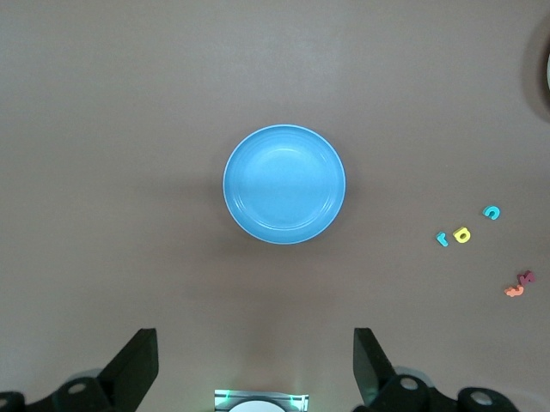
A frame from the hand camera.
Prompt: Hey, how wide's the blue plate?
Response: 0.20 meters.

Prompt: camera to the blue plate distance pls
Response: 0.55 meters.

